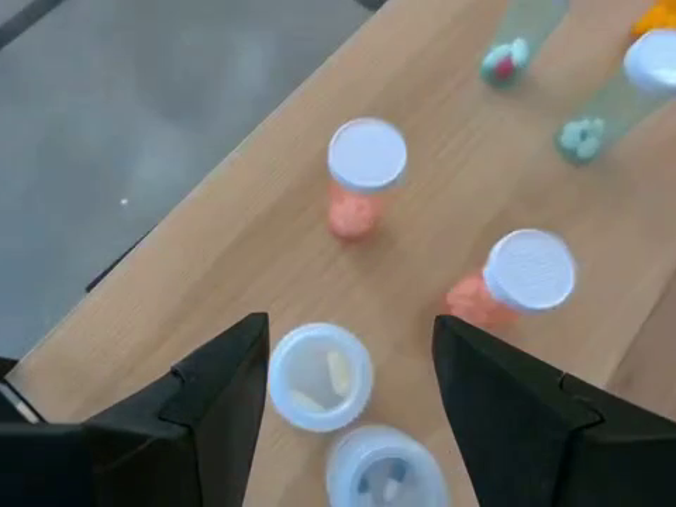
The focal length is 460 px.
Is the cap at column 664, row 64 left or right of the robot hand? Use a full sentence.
The side of the gripper that the cap at column 664, row 64 is on is the right.

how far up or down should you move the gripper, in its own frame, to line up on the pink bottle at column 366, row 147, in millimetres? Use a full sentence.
In the tool frame, the vertical correction needed to align with the pink bottle at column 366, row 147 is 38 mm up.

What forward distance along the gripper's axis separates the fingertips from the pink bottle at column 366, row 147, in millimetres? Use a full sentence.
To be level with the pink bottle at column 366, row 147, the gripper must still advance 61 mm.

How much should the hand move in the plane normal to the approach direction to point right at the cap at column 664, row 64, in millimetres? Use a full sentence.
The in-plane displacement from the gripper axis to the cap at column 664, row 64 amounts to 119 mm right and 66 mm up.

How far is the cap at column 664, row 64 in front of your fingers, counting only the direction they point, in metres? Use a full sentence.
The gripper's remaining advance to be level with the cap at column 664, row 64 is 0.088 m.

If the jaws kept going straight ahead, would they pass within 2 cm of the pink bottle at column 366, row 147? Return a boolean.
False

